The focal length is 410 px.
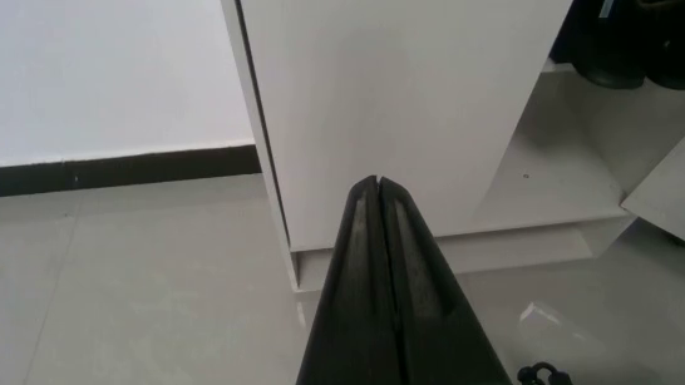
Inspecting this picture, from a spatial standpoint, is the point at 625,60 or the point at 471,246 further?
the point at 471,246

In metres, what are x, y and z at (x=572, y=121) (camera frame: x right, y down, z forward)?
(0.293, -0.091, 0.522)

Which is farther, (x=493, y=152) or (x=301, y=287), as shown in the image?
(x=301, y=287)

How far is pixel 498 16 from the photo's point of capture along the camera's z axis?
26.9 centimetres

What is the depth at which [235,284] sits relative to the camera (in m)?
0.526

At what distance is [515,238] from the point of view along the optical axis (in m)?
0.554

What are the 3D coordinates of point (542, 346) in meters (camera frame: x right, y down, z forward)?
(0.239, 0.185, 0.481)

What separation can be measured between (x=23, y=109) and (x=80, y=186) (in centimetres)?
12.8

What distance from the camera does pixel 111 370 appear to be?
0.462 meters

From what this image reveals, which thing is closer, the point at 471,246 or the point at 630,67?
the point at 630,67

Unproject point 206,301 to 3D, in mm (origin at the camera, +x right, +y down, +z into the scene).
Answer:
(-171, 137, 512)

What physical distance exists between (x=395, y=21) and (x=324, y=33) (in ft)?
0.149

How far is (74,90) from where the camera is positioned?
1.650 ft

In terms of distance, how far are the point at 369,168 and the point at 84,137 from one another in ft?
1.368

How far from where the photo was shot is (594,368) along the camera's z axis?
466 mm

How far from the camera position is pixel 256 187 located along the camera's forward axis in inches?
24.35

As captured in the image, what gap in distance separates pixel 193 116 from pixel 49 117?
0.176 m

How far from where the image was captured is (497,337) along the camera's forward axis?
1.601 ft

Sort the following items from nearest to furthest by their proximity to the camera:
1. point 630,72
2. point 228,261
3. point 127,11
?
point 630,72 < point 127,11 < point 228,261

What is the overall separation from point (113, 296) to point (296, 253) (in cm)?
24.0

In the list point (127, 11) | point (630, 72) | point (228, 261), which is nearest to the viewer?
point (630, 72)

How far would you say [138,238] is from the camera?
0.563 metres

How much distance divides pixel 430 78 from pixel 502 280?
0.342 m
